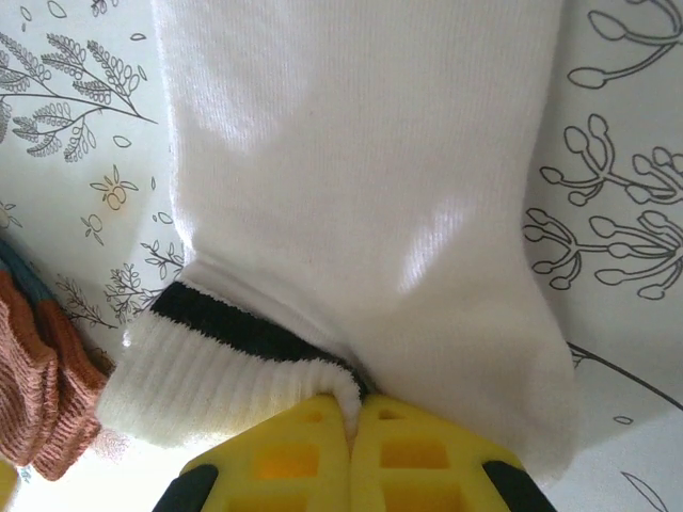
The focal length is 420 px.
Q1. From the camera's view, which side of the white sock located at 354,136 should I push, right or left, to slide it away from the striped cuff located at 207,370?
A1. left

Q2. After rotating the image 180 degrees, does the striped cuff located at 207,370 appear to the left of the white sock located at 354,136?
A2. no

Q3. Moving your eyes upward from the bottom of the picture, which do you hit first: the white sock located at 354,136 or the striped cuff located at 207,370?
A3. the striped cuff

